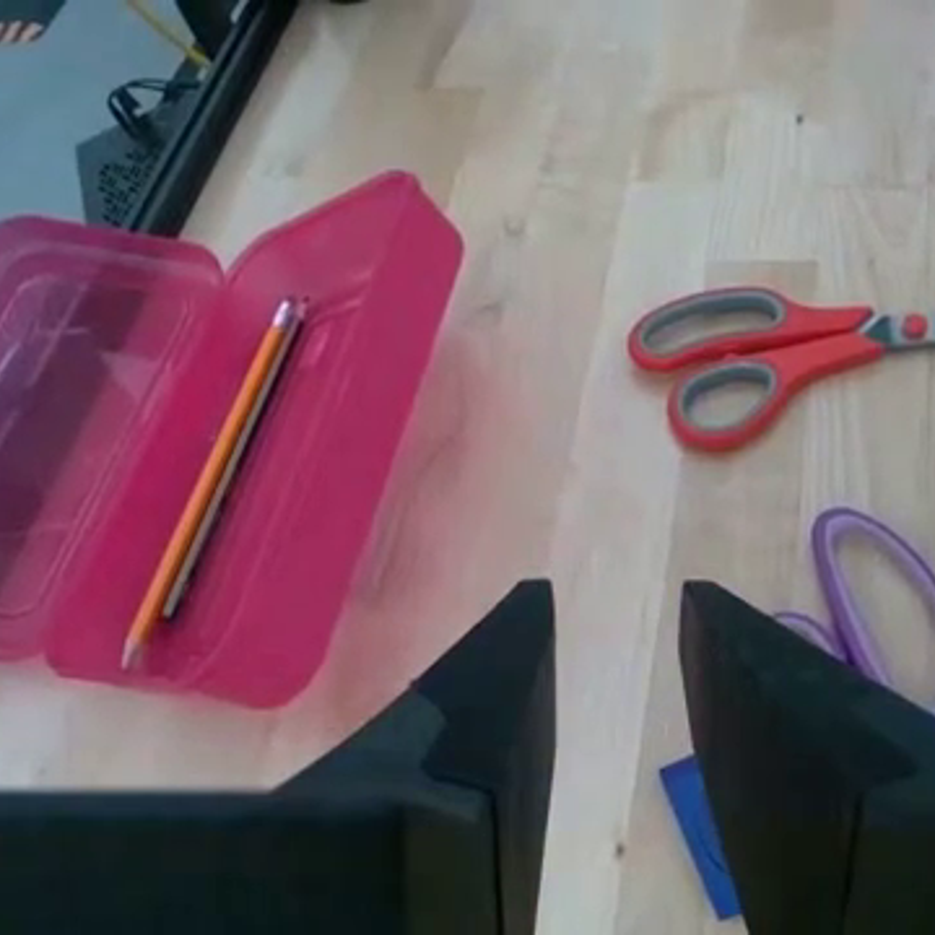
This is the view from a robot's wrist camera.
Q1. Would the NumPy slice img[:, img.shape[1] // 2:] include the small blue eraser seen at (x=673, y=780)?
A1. yes

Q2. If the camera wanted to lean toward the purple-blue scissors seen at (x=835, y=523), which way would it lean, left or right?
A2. right

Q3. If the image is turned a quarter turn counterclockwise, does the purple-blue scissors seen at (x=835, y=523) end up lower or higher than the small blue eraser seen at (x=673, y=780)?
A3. higher

